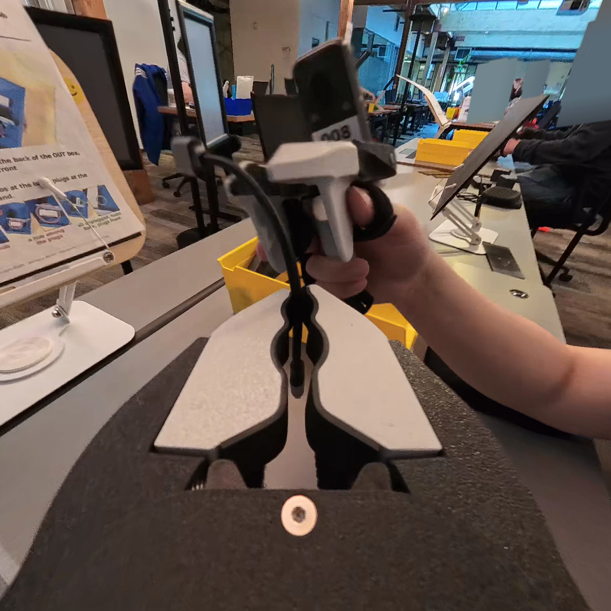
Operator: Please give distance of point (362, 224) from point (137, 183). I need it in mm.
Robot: 3216
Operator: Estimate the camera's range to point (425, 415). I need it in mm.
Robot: 71
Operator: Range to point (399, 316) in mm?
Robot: 496
